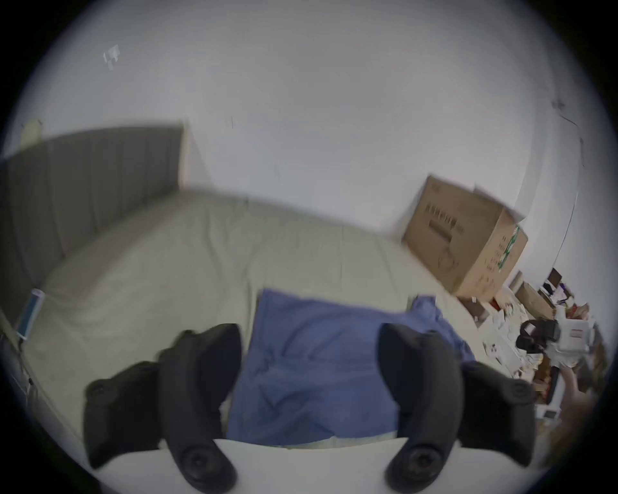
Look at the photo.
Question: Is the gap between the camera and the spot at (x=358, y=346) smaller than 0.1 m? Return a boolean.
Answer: false

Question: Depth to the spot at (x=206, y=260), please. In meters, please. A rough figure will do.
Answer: 0.48 m

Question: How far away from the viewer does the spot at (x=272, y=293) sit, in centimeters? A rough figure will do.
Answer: 45 cm

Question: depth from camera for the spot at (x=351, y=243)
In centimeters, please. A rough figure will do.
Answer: 90 cm

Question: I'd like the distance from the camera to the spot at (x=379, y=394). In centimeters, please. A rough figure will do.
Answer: 26 cm

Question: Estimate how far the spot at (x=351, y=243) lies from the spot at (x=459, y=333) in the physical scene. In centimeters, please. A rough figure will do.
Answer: 64 cm

